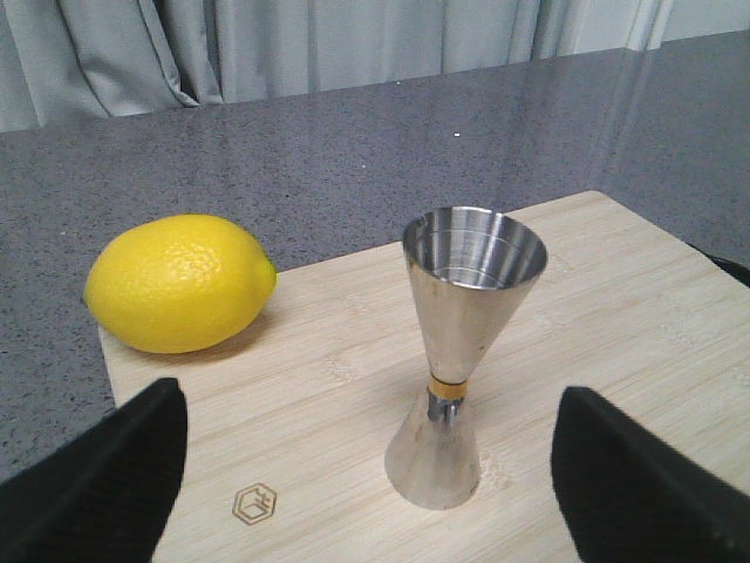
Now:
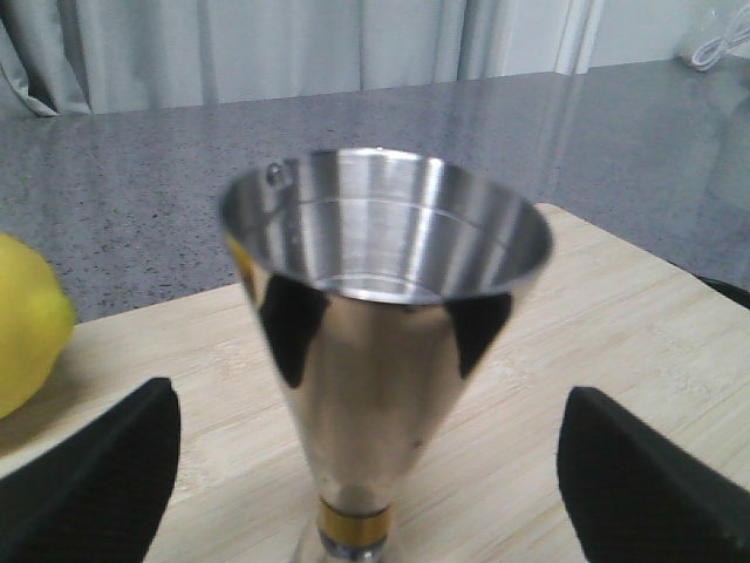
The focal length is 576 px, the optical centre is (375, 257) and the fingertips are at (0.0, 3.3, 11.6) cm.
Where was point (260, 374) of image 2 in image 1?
[377, 316]
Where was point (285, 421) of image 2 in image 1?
[395, 345]
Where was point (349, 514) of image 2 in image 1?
[445, 382]
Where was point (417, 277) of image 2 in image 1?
[486, 270]
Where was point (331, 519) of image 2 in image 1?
[435, 384]
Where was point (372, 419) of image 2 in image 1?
[462, 333]
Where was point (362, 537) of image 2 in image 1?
[451, 395]
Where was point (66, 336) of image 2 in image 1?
[273, 288]
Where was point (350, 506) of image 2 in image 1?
[447, 378]
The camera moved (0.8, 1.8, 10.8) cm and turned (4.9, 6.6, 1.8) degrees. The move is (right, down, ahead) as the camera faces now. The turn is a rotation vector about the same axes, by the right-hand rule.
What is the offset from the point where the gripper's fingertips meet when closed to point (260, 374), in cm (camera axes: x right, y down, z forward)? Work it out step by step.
Same point in image 1: (377, 316)
Lens distortion: small
With the camera's turn undone = (377, 316) rotated by (-4.9, -6.6, -1.8) degrees = (313, 368)
Parallax in x = 313 - 260 = 53 px
Pixels from centre = 313 - 375 = -62 px
Depth = (focal length * move right - pixels from centre * move ahead) / parallax = (576 * 0.8 - (-62) * 10.8) / 53 = (460.8 - (-669.6)) / 53 = 1130.4 / 53 = 21.3 cm
Right of the camera = (x - centre x) * depth / focal length = (260 - 375) * 21.3 / 576 = -4.3 cm
Down from the camera = (y - centre y) * depth / focal length = (374 - 257) * 21.3 / 576 = 4.3 cm
From the fingertips = (right, down, depth) - fingertips = (-4.3, 4.3, 21.3) - (0.0, 3.3, 11.6) = (-4.3, 1.0, 9.7) cm
Between the fingers? no
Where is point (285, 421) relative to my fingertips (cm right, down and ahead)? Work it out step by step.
Same point in image 1: (395, 345)
Lens distortion: small
With the camera's turn undone = (395, 345) rotated by (-4.9, -6.6, -1.8) degrees = (332, 397)
Parallax in x = 332 - 285 = 47 px
Pixels from centre = 332 - 375 = -43 px
Depth = (focal length * move right - pixels from centre * move ahead) / parallax = (576 * 0.8 - (-43) * 10.8) / 47 = (460.8 - (-464.4)) / 47 = 925.2 / 47 = 19.7 cm
Right of the camera = (x - centre x) * depth / focal length = (285 - 375) * 19.7 / 576 = -3.1 cm
Down from the camera = (y - centre y) * depth / focal length = (421 - 257) * 19.7 / 576 = 5.6 cm
From the fingertips = (right, down, depth) - fingertips = (-3.1, 5.6, 19.7) - (0.0, 3.3, 11.6) = (-3.1, 2.3, 8.1) cm
Between the fingers? no
